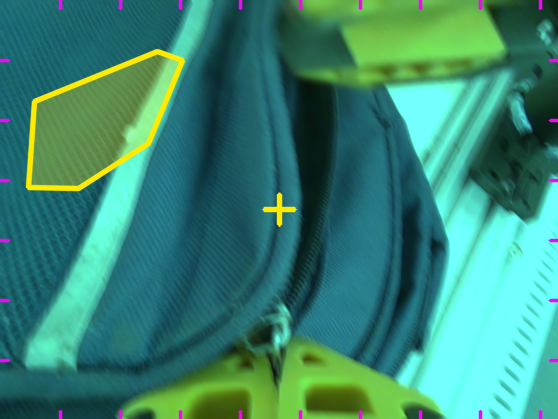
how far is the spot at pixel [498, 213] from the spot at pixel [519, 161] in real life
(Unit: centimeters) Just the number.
4.6
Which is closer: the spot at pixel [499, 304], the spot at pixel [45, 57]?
spot at pixel [45, 57]
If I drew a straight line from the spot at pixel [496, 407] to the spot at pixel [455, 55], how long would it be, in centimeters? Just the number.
27.6
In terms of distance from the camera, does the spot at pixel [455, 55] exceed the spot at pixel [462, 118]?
No.
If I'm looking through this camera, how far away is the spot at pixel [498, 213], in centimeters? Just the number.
33.3
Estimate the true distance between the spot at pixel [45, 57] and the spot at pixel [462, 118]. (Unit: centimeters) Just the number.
32.9
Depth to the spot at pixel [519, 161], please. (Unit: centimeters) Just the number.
33.3
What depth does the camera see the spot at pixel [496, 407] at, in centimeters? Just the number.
27.7
